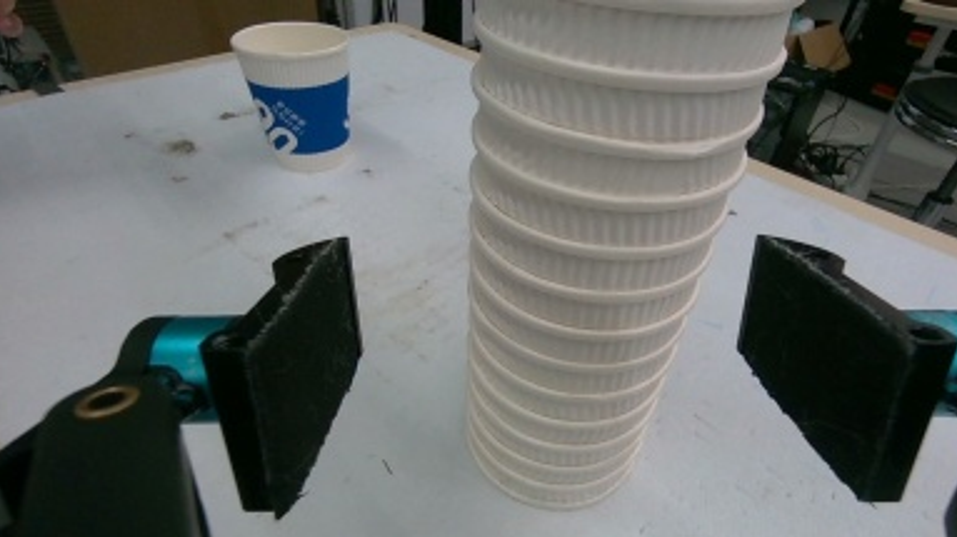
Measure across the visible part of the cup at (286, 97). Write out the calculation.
Actual size ≈ 6.3 cm
Opposite edges: (253, 97), (346, 97)
Size in pixels = 346 - 253 = 93 px
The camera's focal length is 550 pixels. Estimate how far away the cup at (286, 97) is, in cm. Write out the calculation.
Distance = focal length * actual size / size in pixels = 550 * 6.3 / 93 = 37.3 cm
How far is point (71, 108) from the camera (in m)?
0.484
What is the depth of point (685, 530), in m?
0.222
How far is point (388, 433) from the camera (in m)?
0.248
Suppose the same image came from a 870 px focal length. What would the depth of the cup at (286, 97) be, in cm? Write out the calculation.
Distance = focal length * actual size / size in pixels = 870 * 6.3 / 93 = 58.9 cm
